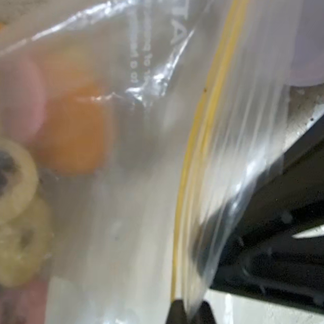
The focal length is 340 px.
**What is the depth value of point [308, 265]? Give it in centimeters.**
About 9.3 cm from the camera.

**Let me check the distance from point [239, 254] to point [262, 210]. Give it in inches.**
They're about 0.5 in apart.

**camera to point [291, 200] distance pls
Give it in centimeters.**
7.6 cm from the camera.

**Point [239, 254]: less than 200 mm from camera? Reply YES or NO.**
YES

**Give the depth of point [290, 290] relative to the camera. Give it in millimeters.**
Depth: 90 mm.

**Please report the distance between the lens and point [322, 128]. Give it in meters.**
Its depth is about 0.083 m.

